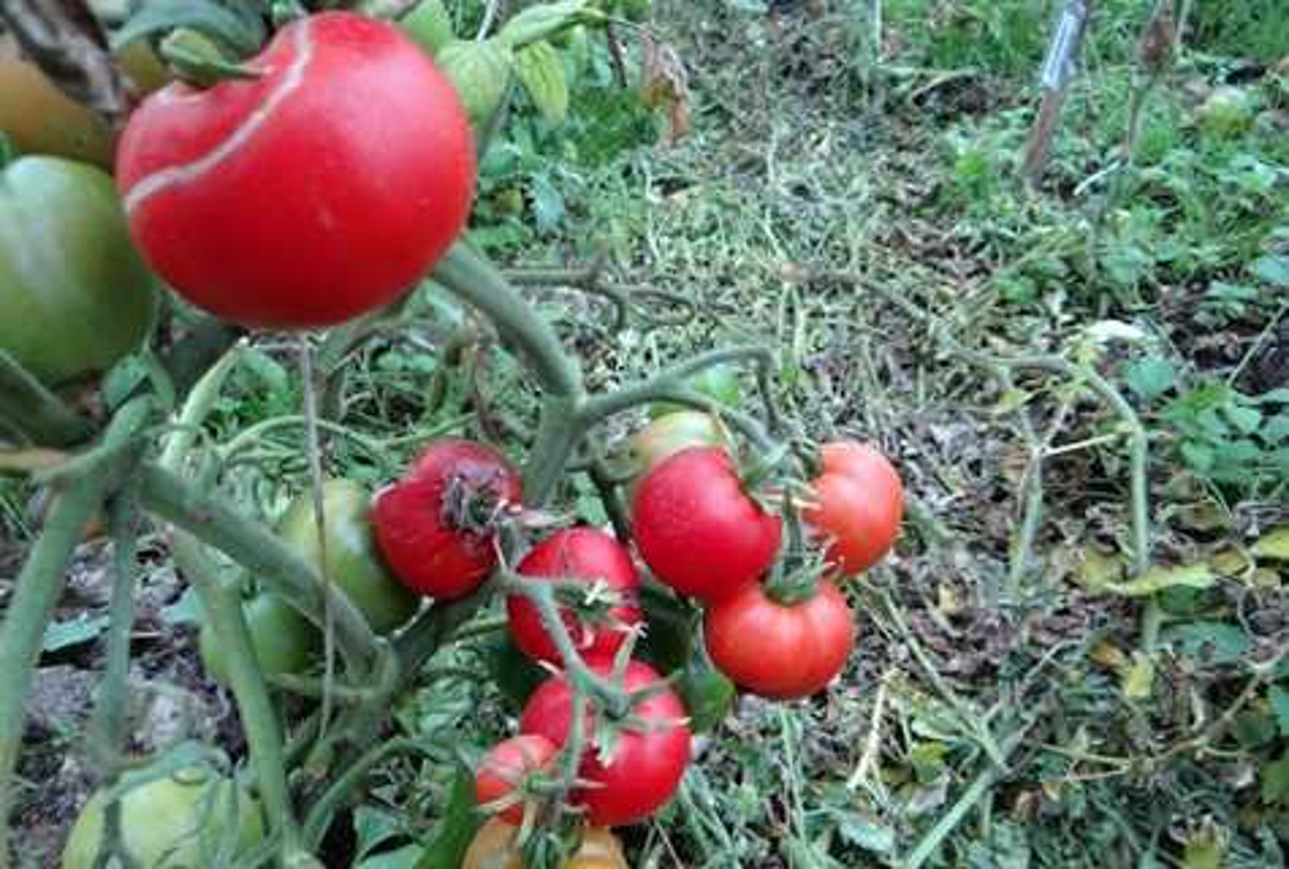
I'm trying to figure out how much farther back the fuzzy stem near (x=245, y=685) is than the large red tomato near (x=302, y=177). Any idea? It's 19.4 centimetres deeper.
Which one's further back, the green leaf near (x=1165, y=579) or the green tomato near (x=348, y=552)? The more distant is the green leaf.
Please report the distance between the lens and the cluster of red tomato near (x=682, y=555). Maybe 68.4 centimetres.
What's the camera's distance to the spot at pixel (x=240, y=96)? Looks like 48.8 centimetres.
Of the spot at pixel (x=432, y=484) and the spot at pixel (x=6, y=229), which has the smaller depth? Should be the spot at pixel (x=6, y=229).
How far is the cluster of red tomato near (x=682, y=555) located from the green tomato near (x=348, y=552)? They're about 11.4 centimetres apart.
At what distance from the camera does the spot at pixel (x=991, y=677) appear? 99.8 centimetres or so.
